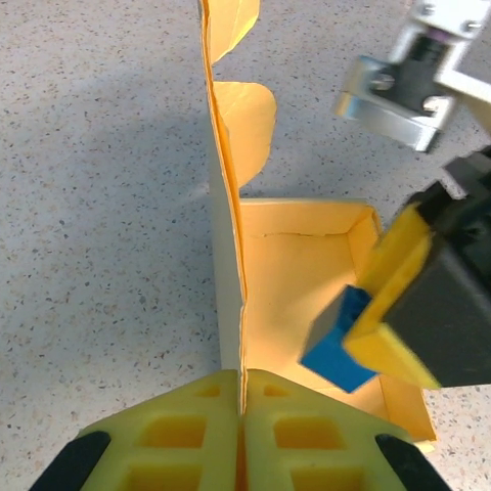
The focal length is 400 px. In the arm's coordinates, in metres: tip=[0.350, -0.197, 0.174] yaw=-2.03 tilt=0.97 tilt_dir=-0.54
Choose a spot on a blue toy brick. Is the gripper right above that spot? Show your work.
Blue toy brick: at (328, 360)
Where the gripper would land: (213, 430)
Gap right in the picture ≈ 0.050 m
Gap up in the picture ≈ 0.027 m
Picture right, in the arm's axes = (cos(yaw), sin(yaw)) = (cos(-2.03), sin(-2.03)) = (-0.443, -0.896)
Picture up, in the arm's axes = (-sin(yaw), cos(yaw)) = (0.896, -0.443)
Move = gap right · picture right + gap up · picture up = 0.050 · (-0.443, -0.896) + 0.027 · (0.896, -0.443) = (0.002, -0.057) m
Target = tip + move = (0.350, -0.197) + (0.002, -0.057) = (0.352, -0.254) m
Length of the move = √(0.002² + (-0.057)²) = 0.057 m
Lined up (within 0.02 m)? 0.057 ≥ 0.02, so no
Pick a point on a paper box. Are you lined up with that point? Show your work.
Paper box: at (287, 255)
Where the gripper would land: (213, 430)
Gap right in the picture ≈ 0.050 m
Gap up in the picture ≈ 0.115 m
Picture right, in the arm's axes = (cos(yaw), sin(yaw)) = (cos(-2.03), sin(-2.03)) = (-0.443, -0.896)
Picture up, in the arm's axes = (-sin(yaw), cos(yaw)) = (0.896, -0.443)
Move = gap right · picture right + gap up · picture up = 0.050 · (-0.443, -0.896) + 0.115 · (0.896, -0.443) = (0.081, -0.096) m
Target = tip + move = (0.350, -0.197) + (0.081, -0.096) = (0.431, -0.293) m
Length of the move = √(0.081² + (-0.096)²) = 0.126 m
Lined up (within 0.02 m)? 0.126 ≥ 0.02, so no
